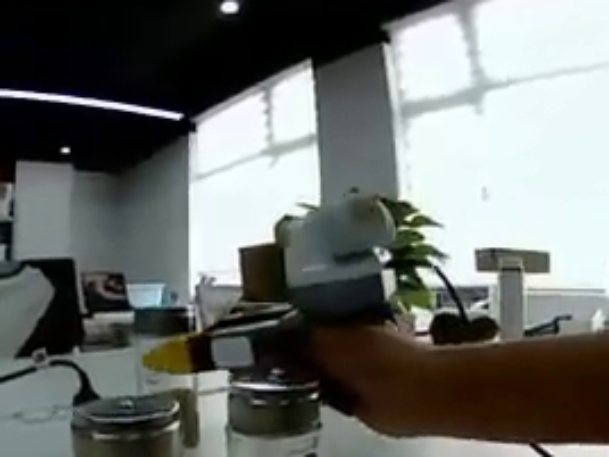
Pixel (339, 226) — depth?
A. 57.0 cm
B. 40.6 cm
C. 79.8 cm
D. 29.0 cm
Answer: D
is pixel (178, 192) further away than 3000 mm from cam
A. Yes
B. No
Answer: A
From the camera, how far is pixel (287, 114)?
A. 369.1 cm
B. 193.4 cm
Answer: A
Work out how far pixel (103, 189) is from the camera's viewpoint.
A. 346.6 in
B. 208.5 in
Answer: B
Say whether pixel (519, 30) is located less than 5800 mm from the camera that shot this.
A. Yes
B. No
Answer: A
